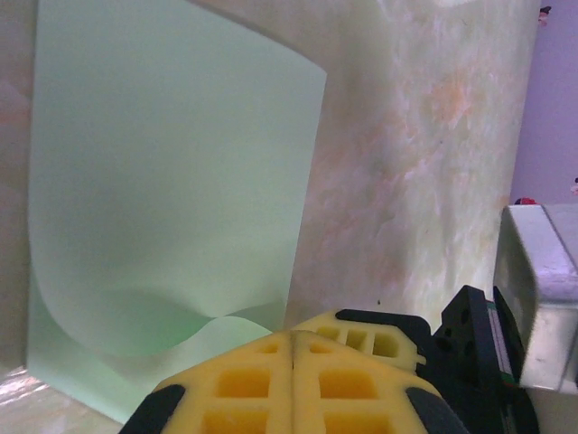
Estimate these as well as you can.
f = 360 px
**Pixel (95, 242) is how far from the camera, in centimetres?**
Approx. 9.6 centimetres.

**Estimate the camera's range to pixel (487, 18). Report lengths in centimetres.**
Approx. 32.1 centimetres.

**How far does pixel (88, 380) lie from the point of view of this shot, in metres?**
Approx. 0.100 metres.

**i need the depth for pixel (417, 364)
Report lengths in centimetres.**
Approx. 12.9 centimetres.

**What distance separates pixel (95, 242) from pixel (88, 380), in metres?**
Approx. 0.040 metres.

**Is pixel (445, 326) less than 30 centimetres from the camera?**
Yes.

